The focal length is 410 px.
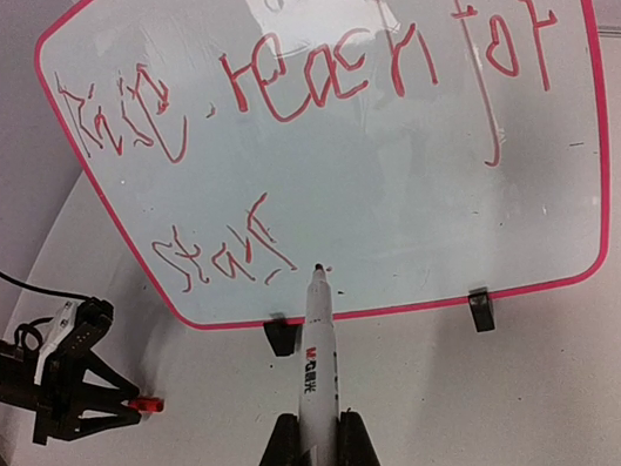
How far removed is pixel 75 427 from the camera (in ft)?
0.988

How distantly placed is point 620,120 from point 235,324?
0.401 m

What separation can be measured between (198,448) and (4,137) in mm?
611

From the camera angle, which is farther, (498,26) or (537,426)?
(537,426)

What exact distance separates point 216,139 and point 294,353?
7.29 inches

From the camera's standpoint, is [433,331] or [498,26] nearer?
[498,26]

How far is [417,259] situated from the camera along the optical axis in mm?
254

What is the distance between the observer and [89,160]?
276 millimetres

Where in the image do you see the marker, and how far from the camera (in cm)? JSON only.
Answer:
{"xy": [318, 346], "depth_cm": 11.0}

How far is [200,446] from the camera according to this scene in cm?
31.7

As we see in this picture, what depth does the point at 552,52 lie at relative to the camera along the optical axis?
0.160 m

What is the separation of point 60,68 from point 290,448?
286mm

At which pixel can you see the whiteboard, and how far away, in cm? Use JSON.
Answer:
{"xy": [447, 223], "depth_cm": 23.2}

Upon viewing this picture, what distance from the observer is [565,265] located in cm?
22.6

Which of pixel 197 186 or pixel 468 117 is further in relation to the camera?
pixel 197 186

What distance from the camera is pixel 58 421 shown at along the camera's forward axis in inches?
11.24

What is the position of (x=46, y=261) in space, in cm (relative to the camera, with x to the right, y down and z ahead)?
(-45.6, 5.1, 59.8)

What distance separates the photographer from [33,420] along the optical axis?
0.422m

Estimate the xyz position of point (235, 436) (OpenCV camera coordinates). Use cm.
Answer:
(-6.4, 17.1, 30.9)
